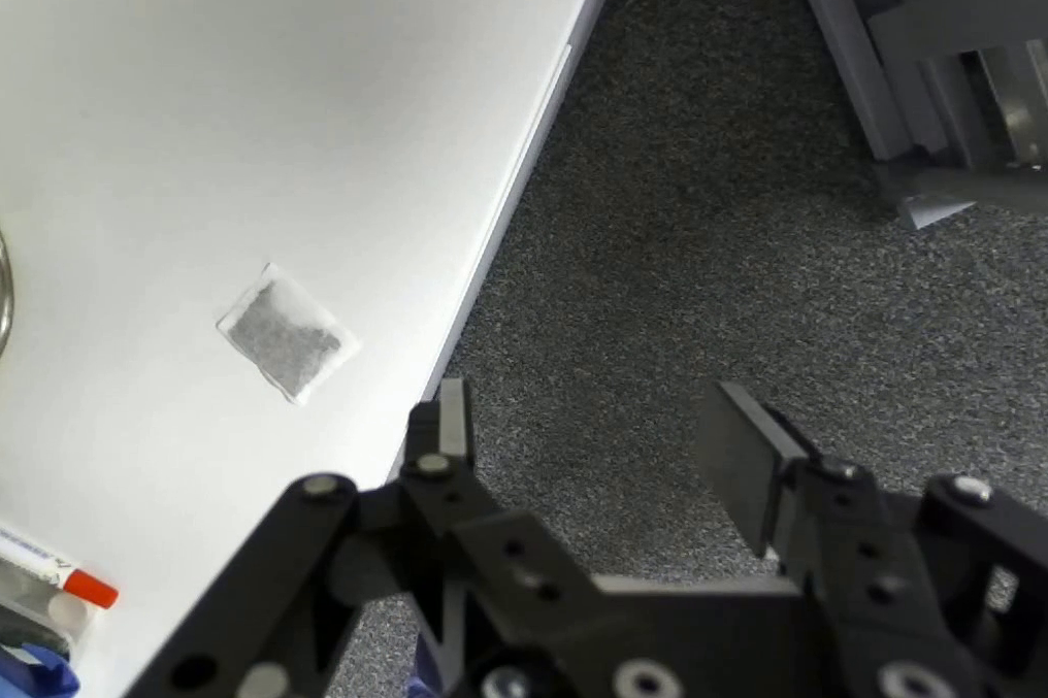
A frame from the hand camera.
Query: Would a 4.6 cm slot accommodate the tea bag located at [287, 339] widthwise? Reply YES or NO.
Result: NO
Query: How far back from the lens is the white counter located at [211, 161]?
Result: That's 46.8 cm.
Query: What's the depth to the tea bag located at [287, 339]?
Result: 49.5 cm or so.
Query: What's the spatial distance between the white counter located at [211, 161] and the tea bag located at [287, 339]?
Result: Looks like 12.1 cm.
